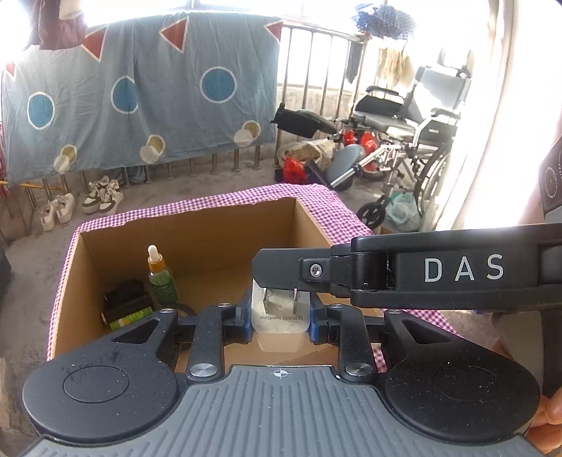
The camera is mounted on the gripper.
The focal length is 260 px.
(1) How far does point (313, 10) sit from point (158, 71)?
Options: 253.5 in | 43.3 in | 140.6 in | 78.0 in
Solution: 43.3 in
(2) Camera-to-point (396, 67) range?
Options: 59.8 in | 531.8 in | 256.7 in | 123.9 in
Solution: 59.8 in
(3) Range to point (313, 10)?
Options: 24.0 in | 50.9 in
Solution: 50.9 in
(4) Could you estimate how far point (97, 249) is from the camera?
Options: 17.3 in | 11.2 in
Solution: 11.2 in
